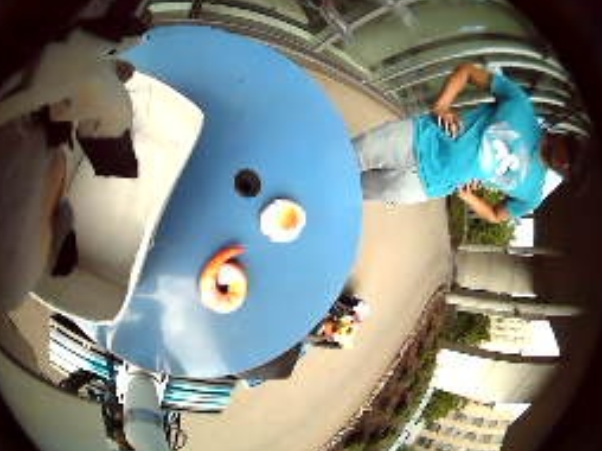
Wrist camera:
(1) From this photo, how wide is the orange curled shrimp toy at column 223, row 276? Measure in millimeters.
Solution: 98 millimeters
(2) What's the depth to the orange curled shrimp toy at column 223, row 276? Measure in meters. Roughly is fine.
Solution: 0.37 meters
